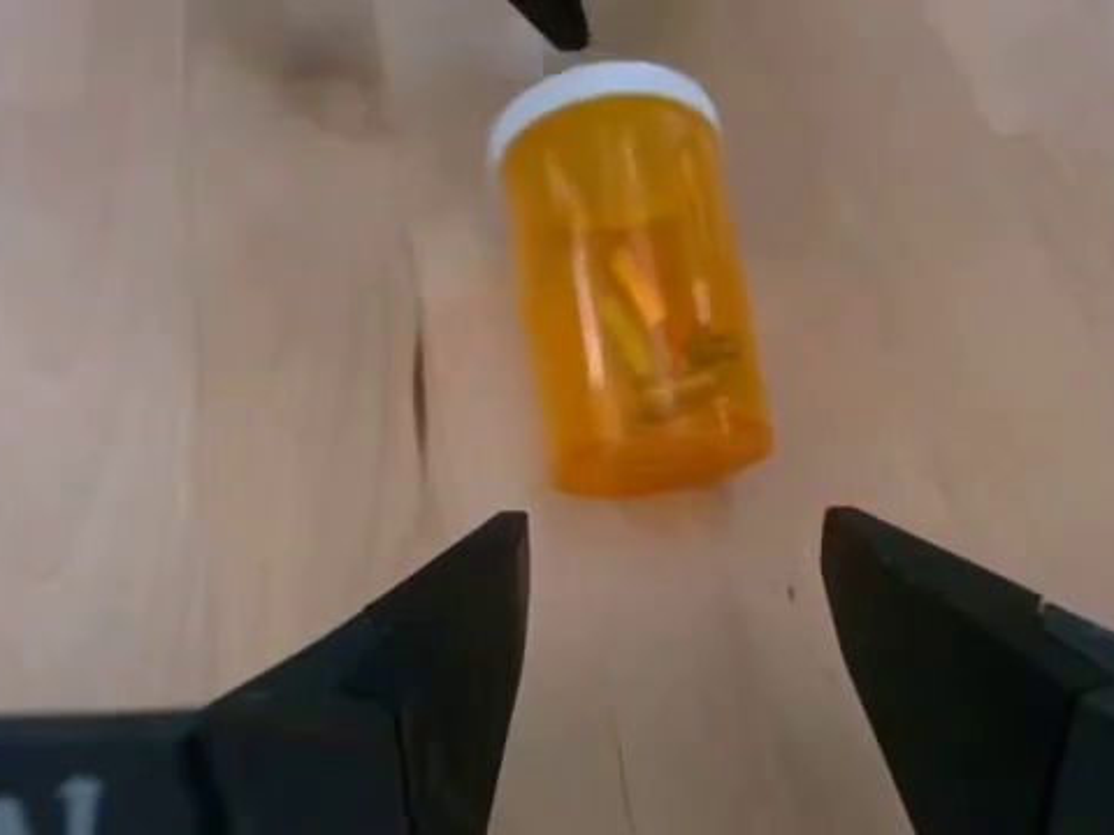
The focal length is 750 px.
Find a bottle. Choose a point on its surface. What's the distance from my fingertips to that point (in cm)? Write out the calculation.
Where the fingertips would meet: pixel (691, 548), depth ≈ 10.9 cm
Bottle: pixel (630, 277), depth ≈ 12.1 cm
Forward = object depth − fingertip depth = 12.1 − 10.9 = 1.2 cm
Right of the fingertips ≈ -0.9 cm
Down from the fingertips ≈ -4.2 cm
Straight-line distance = √(forward² + right² + down²) = √(1.2² + (-0.9)² + (-4.2)²) = 4.5 cm
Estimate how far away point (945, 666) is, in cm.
7.5
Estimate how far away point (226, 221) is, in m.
0.162
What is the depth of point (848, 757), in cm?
12.9
